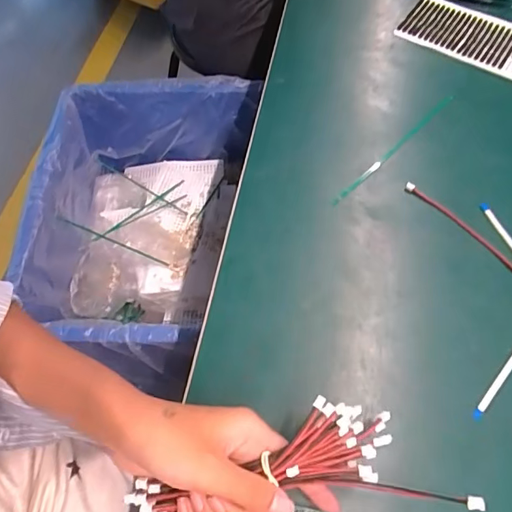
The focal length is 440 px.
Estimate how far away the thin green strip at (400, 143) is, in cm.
42.6
